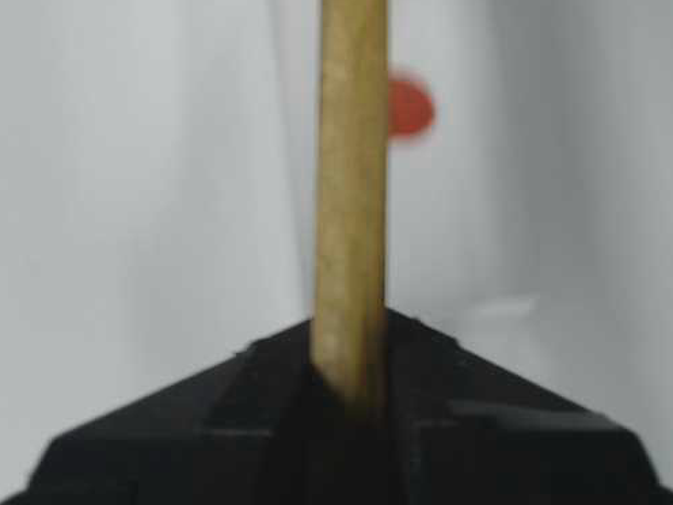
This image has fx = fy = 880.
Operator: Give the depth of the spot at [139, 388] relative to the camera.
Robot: 237 mm
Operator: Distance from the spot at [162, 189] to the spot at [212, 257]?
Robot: 26 mm
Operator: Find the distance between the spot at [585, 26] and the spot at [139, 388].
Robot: 164 mm
